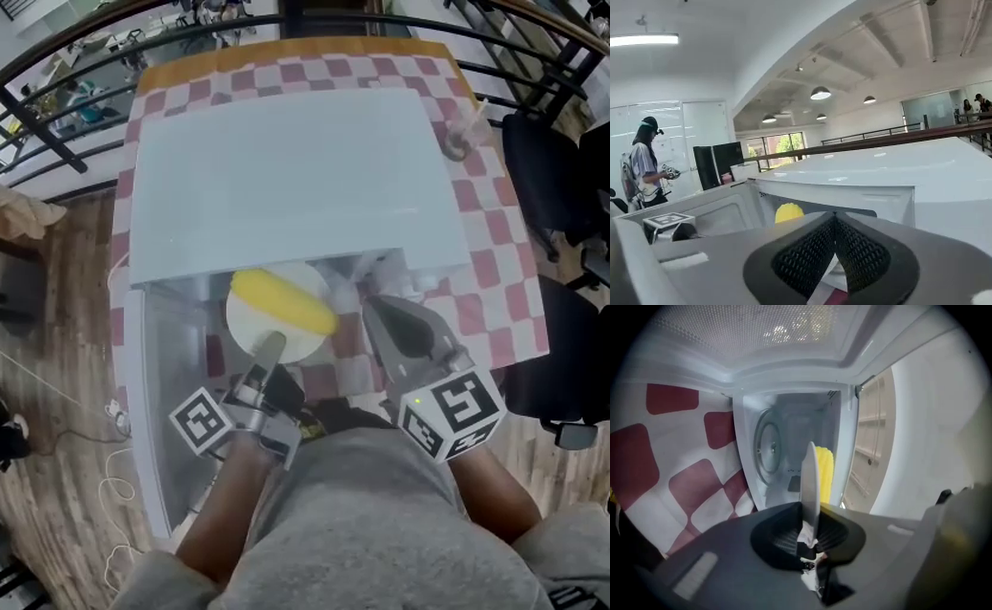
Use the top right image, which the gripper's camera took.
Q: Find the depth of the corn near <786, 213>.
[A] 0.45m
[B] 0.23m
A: [B] 0.23m
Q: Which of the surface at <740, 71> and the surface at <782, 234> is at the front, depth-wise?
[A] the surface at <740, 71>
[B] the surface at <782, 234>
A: [B] the surface at <782, 234>
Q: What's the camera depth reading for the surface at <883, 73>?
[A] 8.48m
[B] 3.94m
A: [B] 3.94m
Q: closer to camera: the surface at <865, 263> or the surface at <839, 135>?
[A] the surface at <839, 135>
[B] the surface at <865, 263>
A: [B] the surface at <865, 263>
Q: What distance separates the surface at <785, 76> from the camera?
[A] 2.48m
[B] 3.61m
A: [B] 3.61m
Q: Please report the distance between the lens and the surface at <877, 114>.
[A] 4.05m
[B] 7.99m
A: [A] 4.05m
